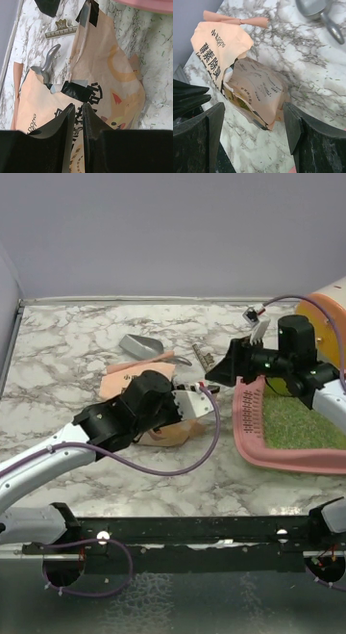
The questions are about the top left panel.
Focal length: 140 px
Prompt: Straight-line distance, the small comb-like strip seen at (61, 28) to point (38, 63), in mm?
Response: It comes to 142 mm.

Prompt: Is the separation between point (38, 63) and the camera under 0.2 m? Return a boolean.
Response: False

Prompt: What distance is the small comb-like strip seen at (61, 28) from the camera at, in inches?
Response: 16.0 in.

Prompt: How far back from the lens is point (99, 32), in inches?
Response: 6.5 in, roughly.

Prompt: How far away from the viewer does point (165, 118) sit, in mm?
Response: Maybe 278 mm.

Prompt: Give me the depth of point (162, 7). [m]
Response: The camera is 0.206 m from point (162, 7).

